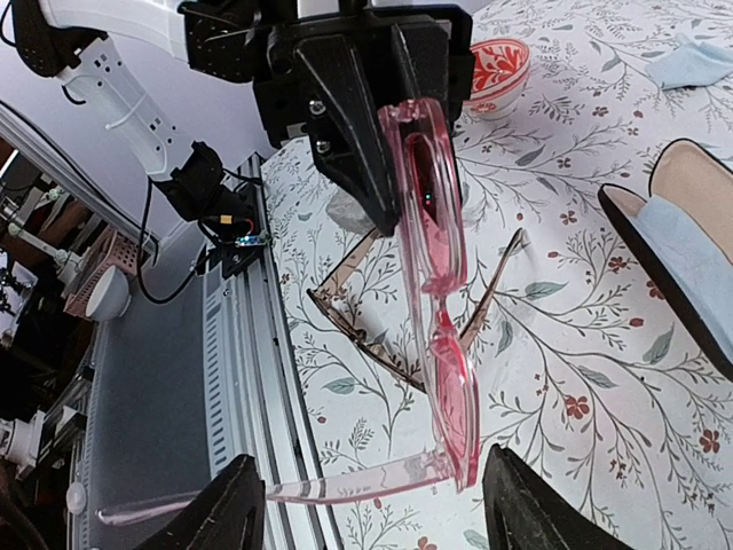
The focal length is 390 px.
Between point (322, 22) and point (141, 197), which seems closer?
point (322, 22)

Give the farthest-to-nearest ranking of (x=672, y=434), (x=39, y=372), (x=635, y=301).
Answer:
(x=39, y=372) → (x=635, y=301) → (x=672, y=434)

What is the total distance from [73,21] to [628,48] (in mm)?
571

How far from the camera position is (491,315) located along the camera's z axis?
272 millimetres

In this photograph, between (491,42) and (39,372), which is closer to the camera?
(491,42)

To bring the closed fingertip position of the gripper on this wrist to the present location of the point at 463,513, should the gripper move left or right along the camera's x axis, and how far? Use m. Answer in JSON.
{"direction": "right", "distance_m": 0.057}

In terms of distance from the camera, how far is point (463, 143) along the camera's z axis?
393 mm

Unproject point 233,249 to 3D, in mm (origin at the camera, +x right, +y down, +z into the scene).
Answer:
(-186, -32, 517)

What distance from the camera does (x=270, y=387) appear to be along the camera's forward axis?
13.89 inches

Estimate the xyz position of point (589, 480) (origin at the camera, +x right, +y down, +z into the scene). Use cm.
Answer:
(12.6, 11.8, 17.6)

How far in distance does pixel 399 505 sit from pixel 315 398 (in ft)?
0.398

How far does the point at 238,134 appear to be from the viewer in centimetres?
68.1

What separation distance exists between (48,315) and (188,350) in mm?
3602

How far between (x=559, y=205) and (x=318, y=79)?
0.779 ft

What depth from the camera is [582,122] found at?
31.6 cm

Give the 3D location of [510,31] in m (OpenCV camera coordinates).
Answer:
(0.210, -0.356, 0.476)

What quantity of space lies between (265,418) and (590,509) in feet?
0.907

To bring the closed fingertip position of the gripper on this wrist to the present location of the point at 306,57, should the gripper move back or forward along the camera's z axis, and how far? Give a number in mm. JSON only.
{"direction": "forward", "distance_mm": 31}

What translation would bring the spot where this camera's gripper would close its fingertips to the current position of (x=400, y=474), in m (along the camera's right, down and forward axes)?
(0.020, 0.084, 0.146)

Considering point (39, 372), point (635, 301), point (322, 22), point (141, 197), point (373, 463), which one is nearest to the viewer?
point (322, 22)

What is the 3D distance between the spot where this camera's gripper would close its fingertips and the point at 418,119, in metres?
0.104

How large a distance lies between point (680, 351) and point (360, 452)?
9.07 inches

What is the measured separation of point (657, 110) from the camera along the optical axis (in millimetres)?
272

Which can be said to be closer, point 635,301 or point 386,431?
point 635,301

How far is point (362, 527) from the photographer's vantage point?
0.232 meters

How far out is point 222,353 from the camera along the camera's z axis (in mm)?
421

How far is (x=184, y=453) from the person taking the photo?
366 mm
